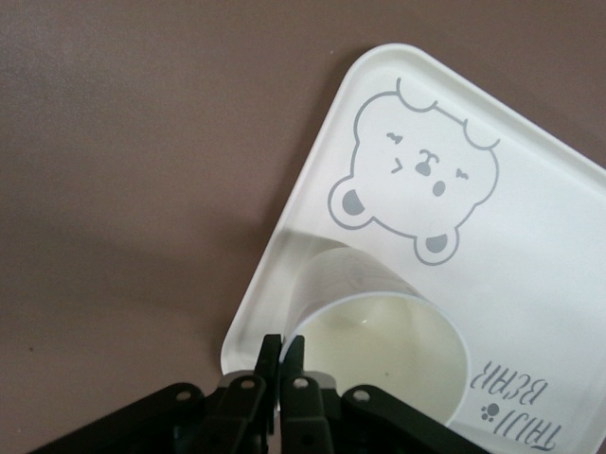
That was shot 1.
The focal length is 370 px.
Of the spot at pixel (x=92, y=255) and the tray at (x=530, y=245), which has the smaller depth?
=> The spot at pixel (x=92, y=255).
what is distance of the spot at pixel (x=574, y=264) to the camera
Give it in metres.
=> 0.259 m.
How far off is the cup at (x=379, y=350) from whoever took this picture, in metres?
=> 0.191 m.
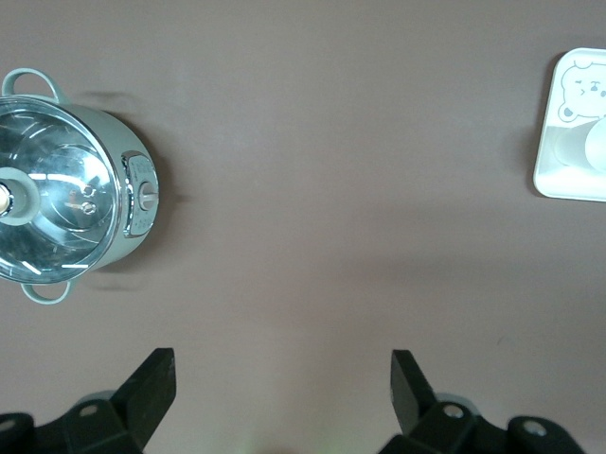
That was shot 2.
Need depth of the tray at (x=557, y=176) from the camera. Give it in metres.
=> 0.571 m.
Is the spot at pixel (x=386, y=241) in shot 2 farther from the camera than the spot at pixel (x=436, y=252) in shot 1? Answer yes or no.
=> Yes.
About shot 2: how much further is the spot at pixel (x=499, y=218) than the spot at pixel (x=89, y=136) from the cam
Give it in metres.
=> 0.144 m.
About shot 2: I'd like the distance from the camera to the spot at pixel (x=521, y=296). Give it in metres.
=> 0.619 m.
